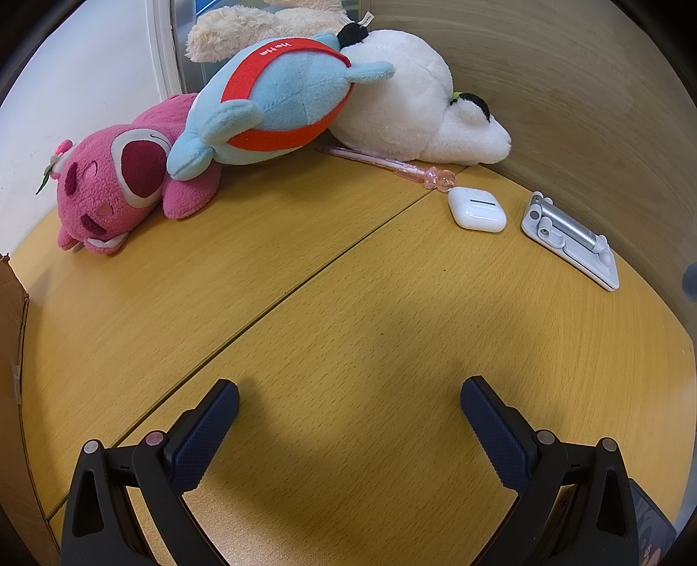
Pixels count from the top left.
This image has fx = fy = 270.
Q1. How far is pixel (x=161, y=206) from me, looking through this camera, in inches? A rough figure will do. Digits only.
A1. 8

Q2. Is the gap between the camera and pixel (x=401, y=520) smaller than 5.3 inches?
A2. Yep.

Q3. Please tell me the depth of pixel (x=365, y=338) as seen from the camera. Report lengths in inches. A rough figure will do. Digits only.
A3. 5

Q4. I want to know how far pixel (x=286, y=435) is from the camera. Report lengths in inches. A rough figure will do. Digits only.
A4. 4

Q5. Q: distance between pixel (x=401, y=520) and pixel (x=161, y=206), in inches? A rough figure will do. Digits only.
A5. 12

